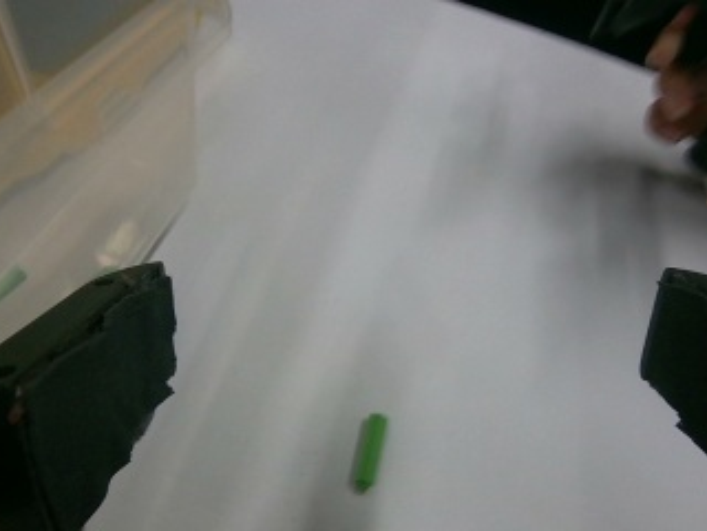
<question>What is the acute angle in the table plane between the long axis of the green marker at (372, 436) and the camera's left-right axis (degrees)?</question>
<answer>~76 deg</answer>
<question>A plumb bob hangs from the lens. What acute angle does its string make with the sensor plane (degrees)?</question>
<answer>~52 deg</answer>
